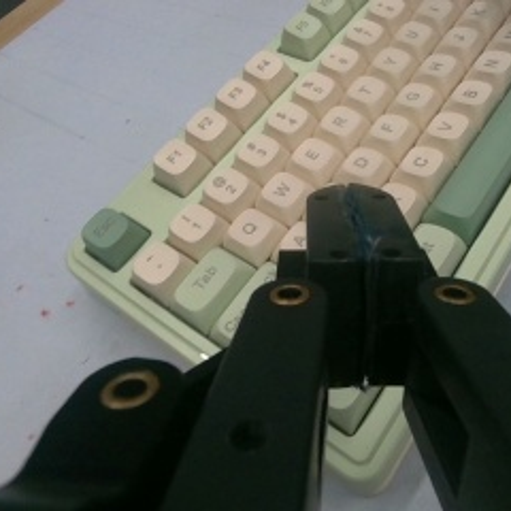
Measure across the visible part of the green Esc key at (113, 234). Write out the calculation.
Real size ≈ 1.7 cm
Opposite edges: (95, 256), (127, 218)
Apparent size = sqrt((127 - 95)^2 + (256 - 218)^2) = 50 px
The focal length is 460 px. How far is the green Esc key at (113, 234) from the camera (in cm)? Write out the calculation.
Depth = focal length * real size / apparent size = 460 * 1.7 / 50 = 15.6 cm
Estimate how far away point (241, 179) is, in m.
0.17
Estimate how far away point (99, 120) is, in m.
0.27
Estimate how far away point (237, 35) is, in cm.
28.5
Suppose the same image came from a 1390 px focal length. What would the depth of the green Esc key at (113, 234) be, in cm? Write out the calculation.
Depth = focal length * real size / apparent size = 1390 * 1.7 / 50 = 47.3 cm
